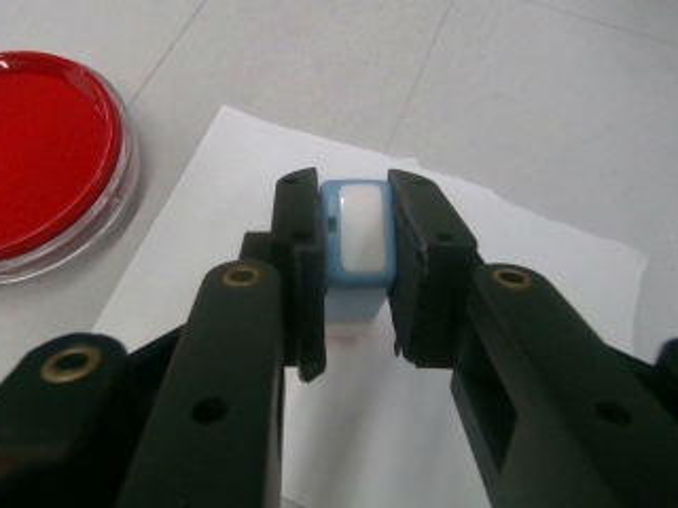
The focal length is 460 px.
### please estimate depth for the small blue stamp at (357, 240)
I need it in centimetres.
10.2 cm

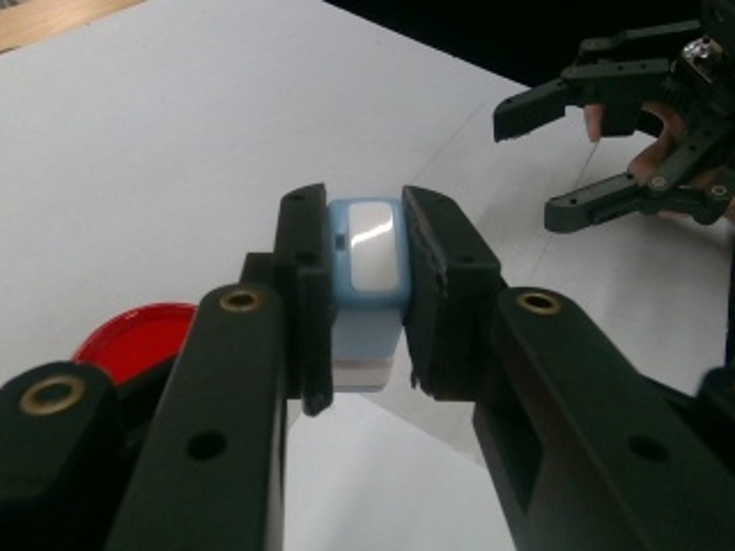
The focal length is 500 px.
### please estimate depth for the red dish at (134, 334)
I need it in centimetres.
20.5 cm

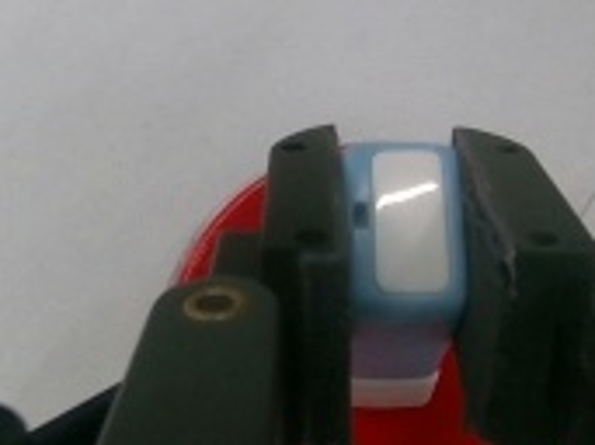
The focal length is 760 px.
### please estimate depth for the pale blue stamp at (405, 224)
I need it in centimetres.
10.1 cm

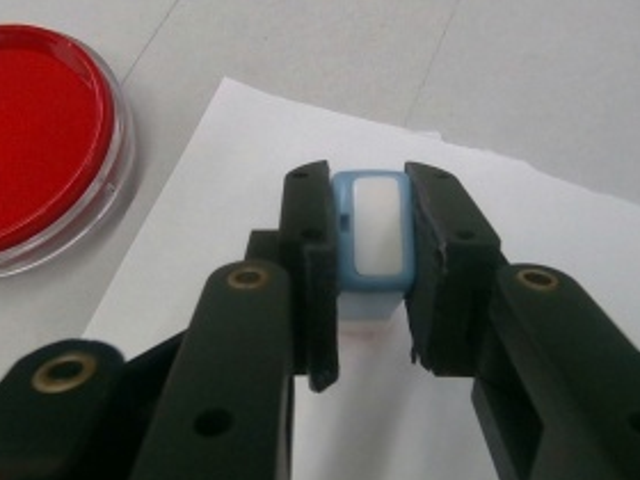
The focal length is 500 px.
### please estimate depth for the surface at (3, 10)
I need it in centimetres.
17.9 cm

